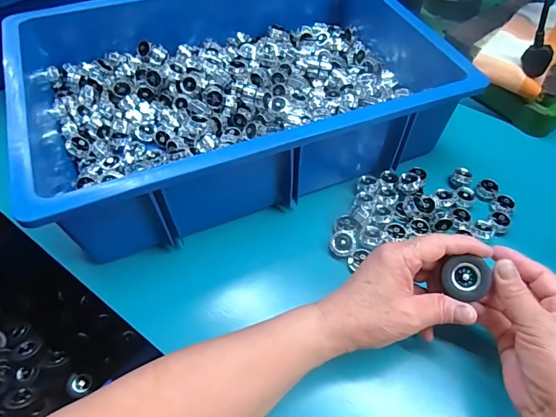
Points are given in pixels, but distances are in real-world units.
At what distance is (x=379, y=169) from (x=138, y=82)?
316mm

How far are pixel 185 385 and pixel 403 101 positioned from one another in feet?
1.022

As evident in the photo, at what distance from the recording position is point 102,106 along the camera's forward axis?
1.577ft

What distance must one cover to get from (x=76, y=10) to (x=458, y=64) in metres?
0.464

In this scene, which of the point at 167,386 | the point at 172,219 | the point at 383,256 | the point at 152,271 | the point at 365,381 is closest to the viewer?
the point at 167,386

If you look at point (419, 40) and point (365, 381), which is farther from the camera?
point (419, 40)

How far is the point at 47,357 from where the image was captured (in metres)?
0.524

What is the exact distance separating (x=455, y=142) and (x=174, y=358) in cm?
51.8

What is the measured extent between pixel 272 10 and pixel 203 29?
12.4 centimetres

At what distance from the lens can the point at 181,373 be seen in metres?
0.277

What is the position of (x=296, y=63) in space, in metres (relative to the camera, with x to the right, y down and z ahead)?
(0.025, -0.193, 0.528)

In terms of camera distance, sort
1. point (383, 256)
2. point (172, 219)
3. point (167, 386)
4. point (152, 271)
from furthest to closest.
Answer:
point (152, 271), point (172, 219), point (383, 256), point (167, 386)

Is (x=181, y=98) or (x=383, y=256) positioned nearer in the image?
(x=383, y=256)

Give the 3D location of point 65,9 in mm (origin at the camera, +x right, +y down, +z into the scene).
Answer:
(-260, -244, 506)

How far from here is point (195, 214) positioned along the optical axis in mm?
392

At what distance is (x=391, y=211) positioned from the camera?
42.0 cm

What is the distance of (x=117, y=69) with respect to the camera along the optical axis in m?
0.511

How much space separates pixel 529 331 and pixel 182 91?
0.435 m

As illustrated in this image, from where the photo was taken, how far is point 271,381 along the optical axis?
0.956 feet

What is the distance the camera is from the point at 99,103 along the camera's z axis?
481 millimetres

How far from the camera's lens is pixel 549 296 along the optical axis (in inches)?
11.68

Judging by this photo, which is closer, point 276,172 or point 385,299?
point 385,299

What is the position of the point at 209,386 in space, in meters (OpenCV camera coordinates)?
(-0.047, 0.123, 0.277)
